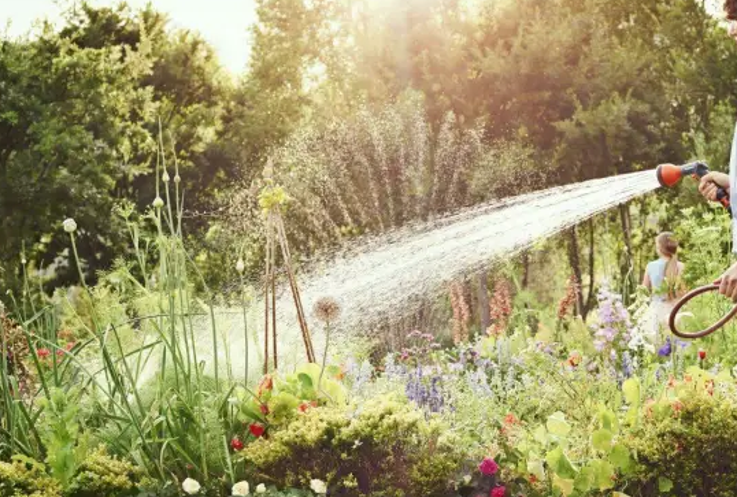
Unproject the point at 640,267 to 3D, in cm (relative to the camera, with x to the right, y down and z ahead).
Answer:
(495, 35, 1807)

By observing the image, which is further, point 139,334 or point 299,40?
point 299,40

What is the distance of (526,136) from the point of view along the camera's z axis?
16.3 m

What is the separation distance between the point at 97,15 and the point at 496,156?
41.7ft

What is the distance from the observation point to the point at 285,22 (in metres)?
25.4

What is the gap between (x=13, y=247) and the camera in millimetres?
19219

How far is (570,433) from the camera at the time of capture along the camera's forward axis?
472 cm

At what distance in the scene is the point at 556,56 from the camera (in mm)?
15977

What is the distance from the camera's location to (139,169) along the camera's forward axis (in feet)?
67.6

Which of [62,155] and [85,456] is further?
[62,155]

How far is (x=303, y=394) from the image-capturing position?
14.8 feet

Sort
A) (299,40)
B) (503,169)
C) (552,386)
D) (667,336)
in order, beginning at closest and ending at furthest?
(552,386) < (667,336) < (503,169) < (299,40)

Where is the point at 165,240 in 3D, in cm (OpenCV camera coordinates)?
(-90, -4, 454)

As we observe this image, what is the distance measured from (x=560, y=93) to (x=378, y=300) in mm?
8145

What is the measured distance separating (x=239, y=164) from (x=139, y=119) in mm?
2532

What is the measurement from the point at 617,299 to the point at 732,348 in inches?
31.7

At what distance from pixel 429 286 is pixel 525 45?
541 cm

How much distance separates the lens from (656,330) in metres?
6.86

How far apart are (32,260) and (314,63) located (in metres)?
8.99

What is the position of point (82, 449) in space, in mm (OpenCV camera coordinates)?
(-1198, 848, 4323)

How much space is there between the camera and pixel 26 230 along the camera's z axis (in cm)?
1876

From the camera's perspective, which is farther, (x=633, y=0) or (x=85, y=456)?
(x=633, y=0)

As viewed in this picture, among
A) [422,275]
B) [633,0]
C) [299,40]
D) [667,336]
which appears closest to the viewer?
[667,336]
